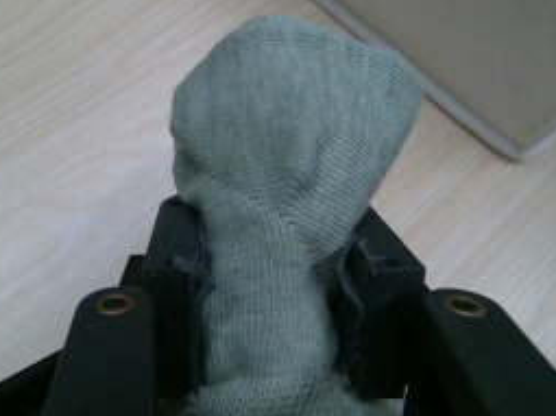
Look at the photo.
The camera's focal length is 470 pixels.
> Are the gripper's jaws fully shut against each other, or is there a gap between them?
There is a gap between the jaws, with knitted fabric filling it.
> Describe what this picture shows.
A black two-jawed gripper has a grey-green knitted item, which looks like a sock, between its jaws above a pale wood-grain surface, with part of a greyish object in the upper right corner.
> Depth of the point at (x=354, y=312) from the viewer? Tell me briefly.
In camera coordinates, the point at (x=354, y=312) has a depth of 8.6 centimeters.
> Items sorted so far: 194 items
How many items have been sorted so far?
So far, 194 items have been sorted.
